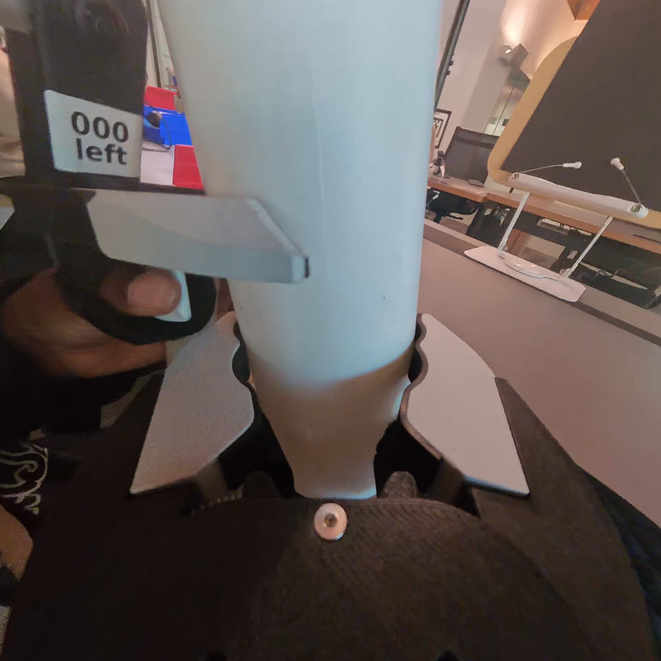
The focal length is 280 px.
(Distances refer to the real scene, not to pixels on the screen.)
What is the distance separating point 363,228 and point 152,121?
1453mm

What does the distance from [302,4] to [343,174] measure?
0.091 feet

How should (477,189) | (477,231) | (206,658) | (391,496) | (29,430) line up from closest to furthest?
1. (206,658)
2. (391,496)
3. (29,430)
4. (477,189)
5. (477,231)

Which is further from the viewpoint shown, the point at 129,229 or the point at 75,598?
the point at 129,229

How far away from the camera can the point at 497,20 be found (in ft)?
11.620

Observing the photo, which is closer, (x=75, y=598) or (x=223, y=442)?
(x=75, y=598)

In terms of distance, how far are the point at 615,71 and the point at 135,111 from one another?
708mm

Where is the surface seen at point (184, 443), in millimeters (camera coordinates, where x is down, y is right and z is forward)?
(27, -35, 67)

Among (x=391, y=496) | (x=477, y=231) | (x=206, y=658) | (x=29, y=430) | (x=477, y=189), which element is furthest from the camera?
(x=477, y=231)

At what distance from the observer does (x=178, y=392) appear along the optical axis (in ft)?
0.266

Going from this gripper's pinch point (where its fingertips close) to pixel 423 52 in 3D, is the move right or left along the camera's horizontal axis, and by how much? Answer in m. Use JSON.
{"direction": "right", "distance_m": 0.020}

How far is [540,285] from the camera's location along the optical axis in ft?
1.773

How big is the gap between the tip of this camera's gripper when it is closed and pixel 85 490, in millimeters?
109

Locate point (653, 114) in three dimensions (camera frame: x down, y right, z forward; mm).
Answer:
(-332, 495, 425)

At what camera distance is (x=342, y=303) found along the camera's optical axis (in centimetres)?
7.9

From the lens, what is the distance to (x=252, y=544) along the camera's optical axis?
0.047m

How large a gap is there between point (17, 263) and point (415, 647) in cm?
42.8

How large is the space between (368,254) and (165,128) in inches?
54.54

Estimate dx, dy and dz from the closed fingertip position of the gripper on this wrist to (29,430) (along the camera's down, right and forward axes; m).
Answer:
(0.067, -0.179, 0.020)

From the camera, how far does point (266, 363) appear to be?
9.7 centimetres

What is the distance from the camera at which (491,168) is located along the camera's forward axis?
573 mm

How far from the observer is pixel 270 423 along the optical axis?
4.70 inches

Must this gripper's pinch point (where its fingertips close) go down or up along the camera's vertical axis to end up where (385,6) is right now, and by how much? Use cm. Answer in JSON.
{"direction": "up", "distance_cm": 5.3}

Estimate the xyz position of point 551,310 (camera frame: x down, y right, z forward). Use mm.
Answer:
(-33, 367, 460)

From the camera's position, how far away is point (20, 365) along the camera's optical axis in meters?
0.144

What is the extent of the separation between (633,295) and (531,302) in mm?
1615

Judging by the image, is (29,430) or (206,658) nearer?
(206,658)
